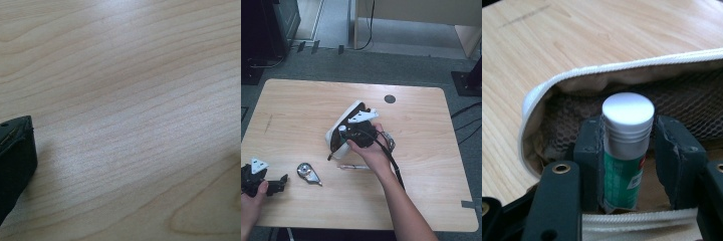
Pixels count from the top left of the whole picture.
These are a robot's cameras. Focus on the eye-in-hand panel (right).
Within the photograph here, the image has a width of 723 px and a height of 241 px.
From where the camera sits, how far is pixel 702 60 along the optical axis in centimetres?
10.5

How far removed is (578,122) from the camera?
131 mm

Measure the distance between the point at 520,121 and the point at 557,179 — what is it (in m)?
0.183

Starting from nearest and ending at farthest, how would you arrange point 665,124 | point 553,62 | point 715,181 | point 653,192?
point 715,181 → point 665,124 → point 653,192 → point 553,62

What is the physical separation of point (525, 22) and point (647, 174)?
0.943 feet

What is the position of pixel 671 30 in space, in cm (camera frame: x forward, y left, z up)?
(30.1, -9.7, 12.6)

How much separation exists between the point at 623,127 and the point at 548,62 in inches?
8.53

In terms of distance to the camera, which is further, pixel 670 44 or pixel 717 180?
pixel 670 44

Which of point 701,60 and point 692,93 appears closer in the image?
point 701,60

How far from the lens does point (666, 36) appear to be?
0.294m

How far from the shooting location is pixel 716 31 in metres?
0.294

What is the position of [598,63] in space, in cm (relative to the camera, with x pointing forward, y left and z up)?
(27.2, 0.5, 7.1)

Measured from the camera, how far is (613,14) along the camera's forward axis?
331 millimetres

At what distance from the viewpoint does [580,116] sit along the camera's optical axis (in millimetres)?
131

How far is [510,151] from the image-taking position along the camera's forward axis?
0.699ft

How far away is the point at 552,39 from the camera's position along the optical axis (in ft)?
1.002

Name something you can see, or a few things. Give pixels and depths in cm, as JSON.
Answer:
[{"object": "glue stick", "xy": [628, 113], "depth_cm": 9.5}]

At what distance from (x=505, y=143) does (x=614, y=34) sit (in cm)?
20.1
